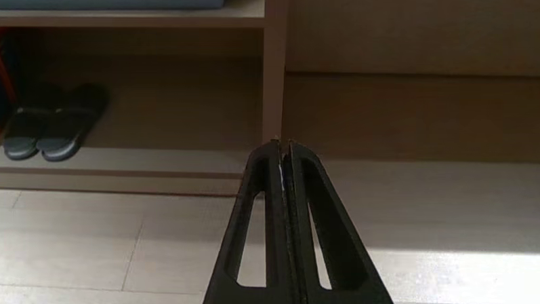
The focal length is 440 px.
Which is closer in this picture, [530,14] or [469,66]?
[530,14]

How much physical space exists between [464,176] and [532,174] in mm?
164

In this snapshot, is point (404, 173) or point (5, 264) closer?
point (5, 264)

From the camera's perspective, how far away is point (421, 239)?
0.93m

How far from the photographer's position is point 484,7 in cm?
124.7

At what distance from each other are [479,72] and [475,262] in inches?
27.58

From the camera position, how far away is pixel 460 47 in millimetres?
1321

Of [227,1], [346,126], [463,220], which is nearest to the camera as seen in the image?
[227,1]

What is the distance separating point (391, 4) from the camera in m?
1.25

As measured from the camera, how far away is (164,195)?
100.1cm

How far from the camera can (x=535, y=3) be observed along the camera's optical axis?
48.66 inches

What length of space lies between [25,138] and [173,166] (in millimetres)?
355

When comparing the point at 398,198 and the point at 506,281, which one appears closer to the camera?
the point at 506,281

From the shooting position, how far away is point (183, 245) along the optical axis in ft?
2.96

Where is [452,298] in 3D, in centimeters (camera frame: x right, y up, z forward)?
(34.0, -27.3, 82.8)

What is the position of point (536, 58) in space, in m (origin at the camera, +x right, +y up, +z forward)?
(0.773, 0.271, 1.338)

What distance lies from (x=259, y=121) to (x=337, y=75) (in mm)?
393

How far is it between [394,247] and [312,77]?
63.1 cm

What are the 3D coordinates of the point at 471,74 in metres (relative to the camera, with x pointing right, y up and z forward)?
(0.603, 0.232, 1.375)

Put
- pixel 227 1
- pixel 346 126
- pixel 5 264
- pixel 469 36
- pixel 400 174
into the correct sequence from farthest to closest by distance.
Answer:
pixel 469 36 → pixel 346 126 → pixel 400 174 → pixel 5 264 → pixel 227 1

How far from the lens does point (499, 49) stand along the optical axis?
132.5 centimetres

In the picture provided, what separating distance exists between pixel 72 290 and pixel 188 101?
54.3 cm

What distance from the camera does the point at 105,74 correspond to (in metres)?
1.23
